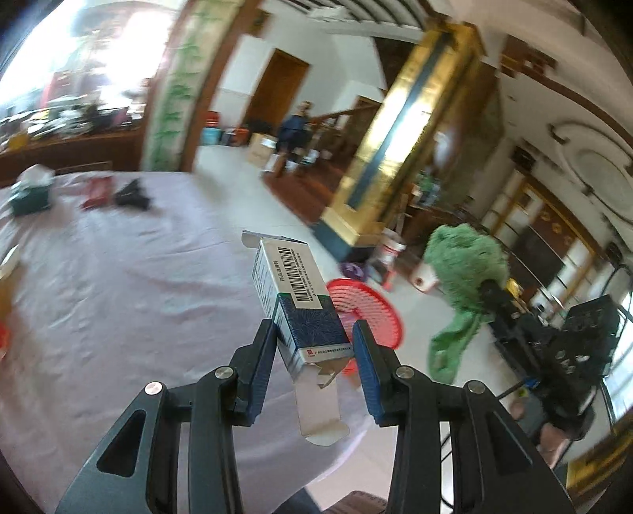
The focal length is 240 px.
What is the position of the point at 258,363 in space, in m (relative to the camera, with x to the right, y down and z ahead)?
(-0.021, 0.037, 0.083)

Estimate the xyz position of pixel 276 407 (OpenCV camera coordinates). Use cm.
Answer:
(-5.3, 19.8, 29.1)

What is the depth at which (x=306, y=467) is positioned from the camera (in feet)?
0.759

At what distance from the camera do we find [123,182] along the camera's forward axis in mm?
512

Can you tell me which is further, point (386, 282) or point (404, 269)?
point (404, 269)

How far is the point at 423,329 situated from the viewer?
1.994 metres

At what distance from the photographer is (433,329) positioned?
2.071 metres

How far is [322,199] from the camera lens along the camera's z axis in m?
2.779

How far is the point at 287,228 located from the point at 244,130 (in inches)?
111.59

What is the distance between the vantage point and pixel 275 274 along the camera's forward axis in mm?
124

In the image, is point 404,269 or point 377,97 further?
point 377,97

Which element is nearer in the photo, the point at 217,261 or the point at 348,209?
the point at 217,261

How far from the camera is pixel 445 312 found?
8.038 feet

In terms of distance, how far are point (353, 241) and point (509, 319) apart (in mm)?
2019

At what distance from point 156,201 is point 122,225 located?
145 mm

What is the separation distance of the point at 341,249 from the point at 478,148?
312.9 centimetres

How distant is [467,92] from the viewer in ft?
5.032

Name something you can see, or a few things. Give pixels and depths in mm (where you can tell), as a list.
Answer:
- red mesh trash basket (368, 308)
- gold pillar (388, 158): 1780 mm
- white bucket (392, 253): 2379 mm
- green tissue box (30, 194)
- red packet (97, 192)
- pale lilac cloth (119, 285): 314 mm
